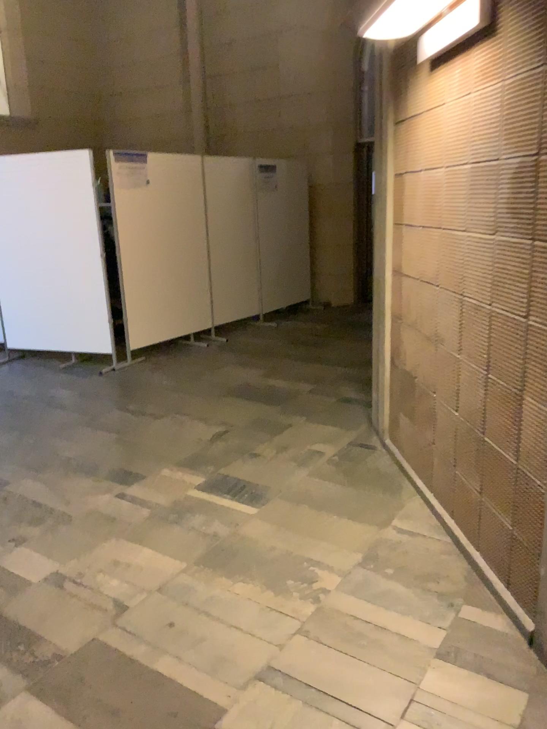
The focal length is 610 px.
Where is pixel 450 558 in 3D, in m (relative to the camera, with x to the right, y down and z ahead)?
(0.73, 0.83, 2.50)

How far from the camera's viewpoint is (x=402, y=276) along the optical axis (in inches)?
127

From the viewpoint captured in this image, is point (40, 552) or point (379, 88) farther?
point (379, 88)

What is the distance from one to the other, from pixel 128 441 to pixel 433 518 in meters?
1.93

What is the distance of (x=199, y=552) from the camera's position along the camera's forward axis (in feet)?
8.52

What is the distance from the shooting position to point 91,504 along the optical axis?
9.92ft

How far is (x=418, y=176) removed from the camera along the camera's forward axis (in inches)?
114

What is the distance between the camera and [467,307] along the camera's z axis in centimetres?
242

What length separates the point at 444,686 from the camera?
187 centimetres

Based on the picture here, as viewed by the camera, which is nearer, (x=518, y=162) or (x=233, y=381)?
(x=518, y=162)

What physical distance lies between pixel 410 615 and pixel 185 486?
141cm

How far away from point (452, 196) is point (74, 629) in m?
2.20

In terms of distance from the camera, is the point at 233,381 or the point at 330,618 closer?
the point at 330,618

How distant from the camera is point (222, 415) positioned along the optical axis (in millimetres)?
4188

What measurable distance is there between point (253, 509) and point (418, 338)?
117 cm

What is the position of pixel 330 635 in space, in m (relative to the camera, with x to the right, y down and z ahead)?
(0.20, 0.96, 2.09)

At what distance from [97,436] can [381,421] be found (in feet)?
5.93

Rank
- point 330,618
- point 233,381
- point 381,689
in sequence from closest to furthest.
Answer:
point 381,689, point 330,618, point 233,381

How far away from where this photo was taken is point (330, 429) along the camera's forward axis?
3.88 metres

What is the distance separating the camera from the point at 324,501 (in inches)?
118

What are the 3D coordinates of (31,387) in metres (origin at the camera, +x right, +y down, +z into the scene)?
(-1.96, 0.25, 4.93)

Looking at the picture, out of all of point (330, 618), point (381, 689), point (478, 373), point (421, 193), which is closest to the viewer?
point (381, 689)

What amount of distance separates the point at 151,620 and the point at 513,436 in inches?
56.9
